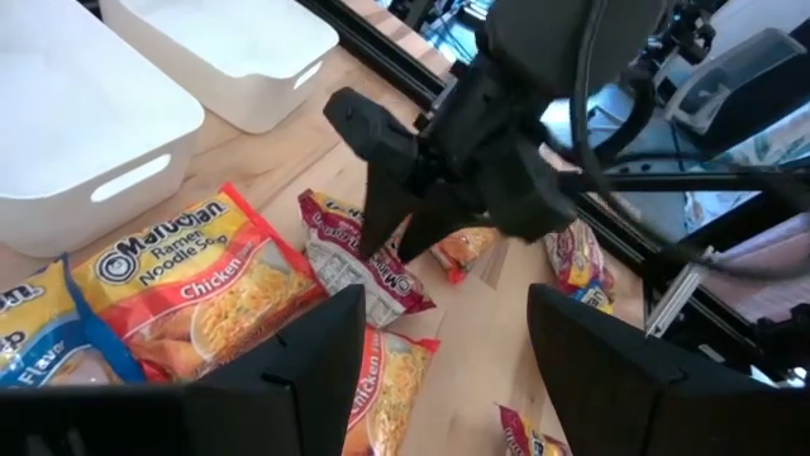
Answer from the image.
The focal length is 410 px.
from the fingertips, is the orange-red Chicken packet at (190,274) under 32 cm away yes
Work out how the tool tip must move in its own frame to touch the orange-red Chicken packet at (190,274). left: 16.0 cm, down: 6.7 cm and forward: 15.6 cm
